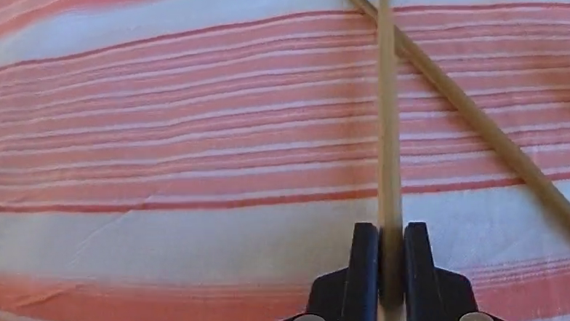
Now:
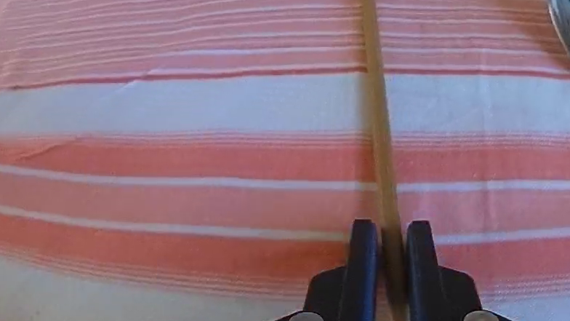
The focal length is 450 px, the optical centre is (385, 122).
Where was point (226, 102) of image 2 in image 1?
[245, 241]
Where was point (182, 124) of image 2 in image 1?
[198, 270]
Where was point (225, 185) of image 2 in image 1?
out of view
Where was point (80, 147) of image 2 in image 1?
[86, 294]
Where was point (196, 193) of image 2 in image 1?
out of view
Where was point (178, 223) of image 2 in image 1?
out of view
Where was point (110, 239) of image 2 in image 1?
out of view
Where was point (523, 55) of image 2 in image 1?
out of view
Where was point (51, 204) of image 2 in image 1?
out of view
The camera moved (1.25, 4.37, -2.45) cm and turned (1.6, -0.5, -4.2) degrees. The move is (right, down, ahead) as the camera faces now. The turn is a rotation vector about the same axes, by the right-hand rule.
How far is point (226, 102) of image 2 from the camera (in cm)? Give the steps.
Match in image 1: (245, 241)
Lens distortion: too large to triangulate
Depth ≈ 15.3 cm
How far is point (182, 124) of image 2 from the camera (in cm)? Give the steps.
Match in image 1: (198, 270)
Lens distortion: too large to triangulate
Depth ≈ 14.8 cm
